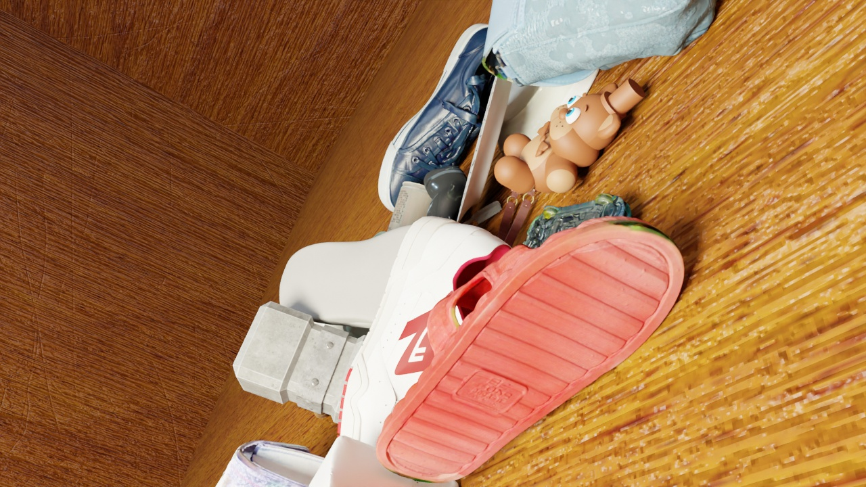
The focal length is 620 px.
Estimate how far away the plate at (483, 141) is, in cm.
64.3
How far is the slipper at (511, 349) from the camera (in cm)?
39.8
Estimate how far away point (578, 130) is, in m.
0.48
